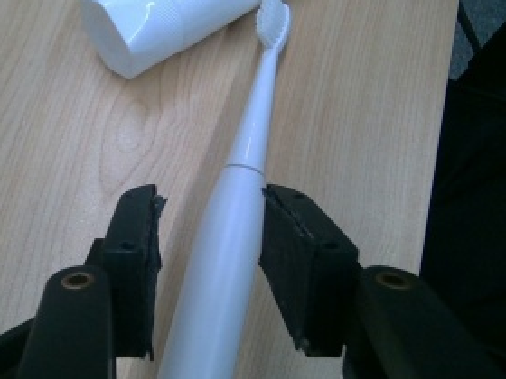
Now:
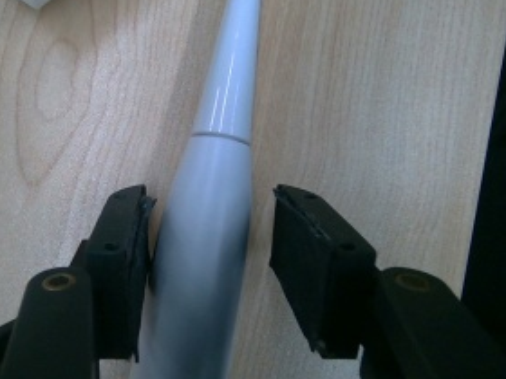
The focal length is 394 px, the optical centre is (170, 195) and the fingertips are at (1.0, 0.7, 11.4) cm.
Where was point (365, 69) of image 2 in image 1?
[344, 137]
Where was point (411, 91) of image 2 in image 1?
[376, 154]
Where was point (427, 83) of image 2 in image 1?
[387, 151]
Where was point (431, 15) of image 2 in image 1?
[388, 106]
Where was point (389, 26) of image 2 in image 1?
[360, 111]
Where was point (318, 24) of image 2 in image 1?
[312, 105]
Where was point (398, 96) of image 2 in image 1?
[367, 157]
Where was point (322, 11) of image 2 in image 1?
[315, 98]
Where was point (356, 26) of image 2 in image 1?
[338, 109]
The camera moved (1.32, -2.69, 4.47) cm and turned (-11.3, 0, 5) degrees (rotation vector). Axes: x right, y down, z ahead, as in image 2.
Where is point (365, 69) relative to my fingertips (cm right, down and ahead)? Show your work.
Same point in image 1: (344, 137)
Lens distortion: small
With the camera's turn undone = (344, 137) rotated by (11.3, 0, -5) degrees = (344, 38)
Disparity in y = 38 − 69 = -31 px
Pixels from centre = 38 − 195 = -157 px
Depth = (focal length × move down − pixels from centre × move ahead) / disparity = (394 × (-2.69) − (-157) × 4.47) / (-31) = (-1059.86 − (-701.79)) / (-31) = -358.07 / (-31) = 11.6 cm
Right of the camera = (x − centre x) × depth / focal length = (365 − 170) × 11.6 / 394 = 5.7 cm
Down from the camera = (y − centre y) × depth / focal length = (69 − 195) × 11.6 / 394 = -3.7 cm
From the fingertips = (right, down, depth) − fingertips = (5.7, -3.7, 11.6) − (1.0, 0.7, 11.4) = (4.7, -4.4, 0.2) cm
Between the fingers? no
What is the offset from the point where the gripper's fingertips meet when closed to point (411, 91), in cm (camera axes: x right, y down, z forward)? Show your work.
Same point in image 1: (376, 154)
Lens distortion: small
With the camera's turn undone = (376, 154) rotated by (11.3, 0, -5) degrees = (377, 54)
Disparity in y = 54 − 91 = -37 px
Pixels from centre = 54 − 195 = -141 px
Depth = (focal length × move down − pixels from centre × move ahead) / disparity = (394 × (-2.69) − (-141) × 4.47) / (-37) = (-1059.86 − (-630.27)) / (-37) = -429.59 / (-37) = 11.6 cm
Right of the camera = (x − centre x) × depth / focal length = (411 − 170) × 11.6 / 394 = 7.1 cm
Down from the camera = (y − centre y) × depth / focal length = (91 − 195) × 11.6 / 394 = -3.1 cm
From the fingertips = (right, down, depth) − fingertips = (7.1, -3.1, 11.6) − (1.0, 0.7, 11.4) = (6.1, -3.8, 0.2) cm
Between the fingers? no
